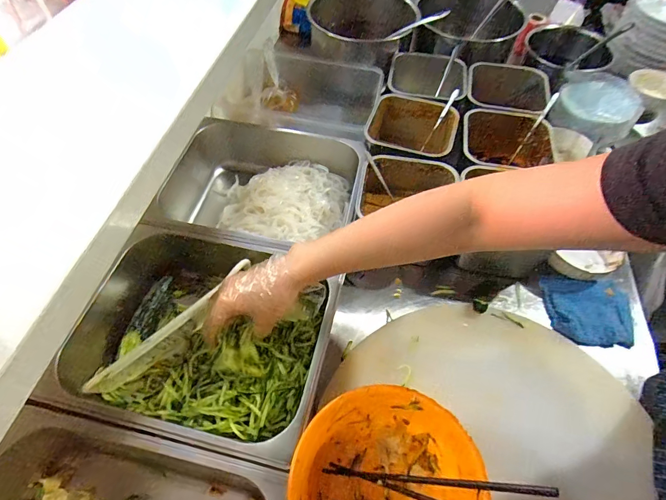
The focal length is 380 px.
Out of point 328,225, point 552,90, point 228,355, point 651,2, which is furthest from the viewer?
point 651,2

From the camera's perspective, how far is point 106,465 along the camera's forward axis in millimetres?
463

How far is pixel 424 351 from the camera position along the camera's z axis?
1.837 feet

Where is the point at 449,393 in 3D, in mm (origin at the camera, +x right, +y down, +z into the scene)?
(165, 203, 535)

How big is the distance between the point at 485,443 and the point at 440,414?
6.65 inches

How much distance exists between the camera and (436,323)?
580mm

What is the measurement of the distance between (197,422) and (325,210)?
1.230 ft

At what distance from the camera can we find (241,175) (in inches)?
29.89

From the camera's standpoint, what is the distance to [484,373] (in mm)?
551

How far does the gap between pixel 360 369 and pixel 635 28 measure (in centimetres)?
102.7

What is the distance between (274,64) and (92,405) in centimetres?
73.8

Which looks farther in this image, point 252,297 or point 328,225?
point 328,225

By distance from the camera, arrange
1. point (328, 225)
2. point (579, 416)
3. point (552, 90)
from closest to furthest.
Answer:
point (579, 416) → point (328, 225) → point (552, 90)

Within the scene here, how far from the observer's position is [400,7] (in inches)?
38.82

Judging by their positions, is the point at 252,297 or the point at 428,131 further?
the point at 428,131

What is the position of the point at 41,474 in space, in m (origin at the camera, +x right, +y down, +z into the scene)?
(-0.343, 0.264, 0.444)

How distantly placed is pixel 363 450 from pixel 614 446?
1.070 ft

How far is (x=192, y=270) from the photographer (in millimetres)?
599

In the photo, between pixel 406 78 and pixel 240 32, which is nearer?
pixel 406 78

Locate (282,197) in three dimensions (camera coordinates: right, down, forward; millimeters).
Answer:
(-88, -92, 666)

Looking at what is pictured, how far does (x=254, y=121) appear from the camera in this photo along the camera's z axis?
758mm

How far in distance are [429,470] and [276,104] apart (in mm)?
747

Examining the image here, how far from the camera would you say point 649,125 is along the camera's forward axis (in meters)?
0.887
